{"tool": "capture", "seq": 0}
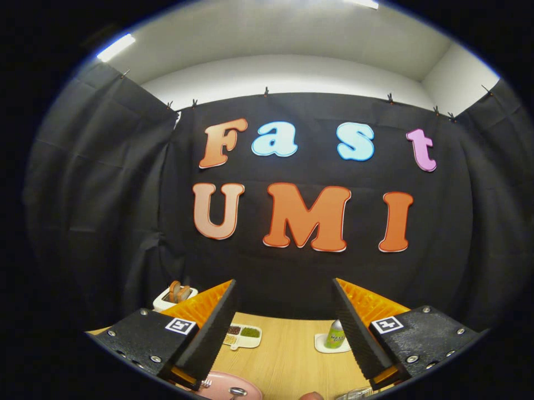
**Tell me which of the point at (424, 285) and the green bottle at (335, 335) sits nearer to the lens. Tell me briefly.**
Should be the green bottle at (335, 335).

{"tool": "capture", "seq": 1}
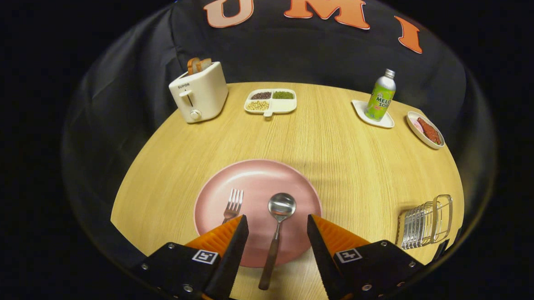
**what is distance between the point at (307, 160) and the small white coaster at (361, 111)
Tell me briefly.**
approx 30.5 cm

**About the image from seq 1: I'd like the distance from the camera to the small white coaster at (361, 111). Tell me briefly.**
40.9 cm from the camera.

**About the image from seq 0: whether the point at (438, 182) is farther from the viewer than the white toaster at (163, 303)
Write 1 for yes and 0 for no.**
1

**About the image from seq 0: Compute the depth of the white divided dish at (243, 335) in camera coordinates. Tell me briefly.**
About 48.6 cm from the camera.

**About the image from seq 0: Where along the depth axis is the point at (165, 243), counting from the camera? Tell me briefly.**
It's 92.6 cm away.

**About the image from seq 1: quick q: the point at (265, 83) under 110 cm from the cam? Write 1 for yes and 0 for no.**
1

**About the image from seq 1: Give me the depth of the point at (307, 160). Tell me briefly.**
Close to 30.6 cm.

